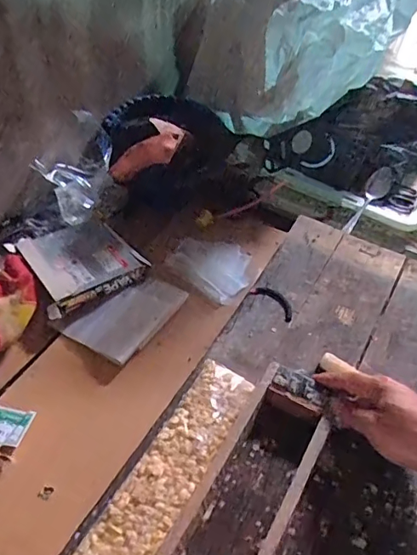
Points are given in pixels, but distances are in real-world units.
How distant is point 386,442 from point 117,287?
0.408 meters

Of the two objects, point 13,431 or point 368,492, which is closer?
point 368,492

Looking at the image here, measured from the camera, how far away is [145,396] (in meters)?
0.610

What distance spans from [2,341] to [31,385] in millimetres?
67

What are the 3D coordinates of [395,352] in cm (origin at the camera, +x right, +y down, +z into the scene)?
(23.5, 9.4, 61.3)

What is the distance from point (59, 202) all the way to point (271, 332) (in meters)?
0.405

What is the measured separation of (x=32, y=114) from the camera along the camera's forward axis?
682 millimetres

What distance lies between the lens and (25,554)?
1.579 feet

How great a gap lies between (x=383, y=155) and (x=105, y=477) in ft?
2.171

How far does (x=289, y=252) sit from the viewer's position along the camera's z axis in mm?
725

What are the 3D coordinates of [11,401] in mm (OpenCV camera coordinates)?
(-240, 151, 597)

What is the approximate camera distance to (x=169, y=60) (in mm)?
874

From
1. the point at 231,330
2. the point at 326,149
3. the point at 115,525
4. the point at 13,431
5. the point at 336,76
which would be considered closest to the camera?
the point at 115,525

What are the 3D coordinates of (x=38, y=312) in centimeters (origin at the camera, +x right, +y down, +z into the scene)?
(-23.1, 4.7, 66.5)

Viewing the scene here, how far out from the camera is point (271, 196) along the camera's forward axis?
2.888ft

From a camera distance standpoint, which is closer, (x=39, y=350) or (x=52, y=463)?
(x=52, y=463)

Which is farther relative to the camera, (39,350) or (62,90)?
(62,90)

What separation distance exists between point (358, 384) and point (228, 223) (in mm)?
385

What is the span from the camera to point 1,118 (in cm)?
64.3

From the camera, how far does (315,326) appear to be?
2.099 feet

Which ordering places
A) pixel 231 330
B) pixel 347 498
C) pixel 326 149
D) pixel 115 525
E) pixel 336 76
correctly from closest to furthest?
pixel 115 525 → pixel 347 498 → pixel 231 330 → pixel 336 76 → pixel 326 149

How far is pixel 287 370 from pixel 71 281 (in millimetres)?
323

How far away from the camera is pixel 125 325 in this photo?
0.666m
